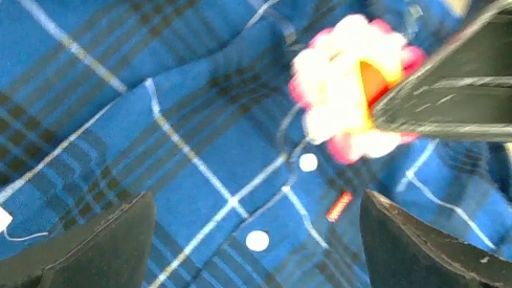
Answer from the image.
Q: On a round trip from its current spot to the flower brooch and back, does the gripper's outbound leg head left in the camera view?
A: No.
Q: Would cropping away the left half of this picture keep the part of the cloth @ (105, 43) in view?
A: No.
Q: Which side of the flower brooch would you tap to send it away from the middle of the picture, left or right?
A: Left.
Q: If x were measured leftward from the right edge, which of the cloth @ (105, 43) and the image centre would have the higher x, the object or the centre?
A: The object.
